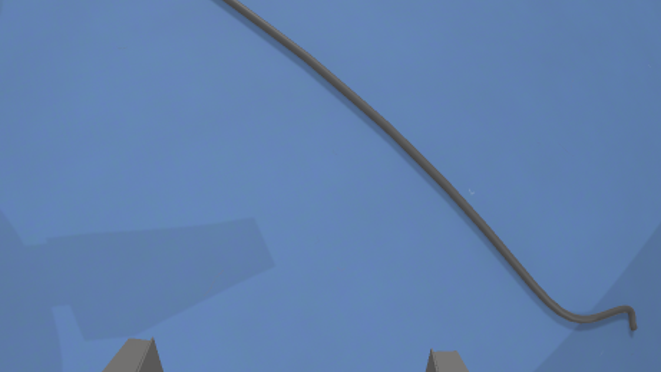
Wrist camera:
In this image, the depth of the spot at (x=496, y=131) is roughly 26.6 cm.
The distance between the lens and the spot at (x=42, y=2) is 20.3 cm.
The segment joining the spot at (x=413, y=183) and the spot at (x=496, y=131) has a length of 7.1 cm.
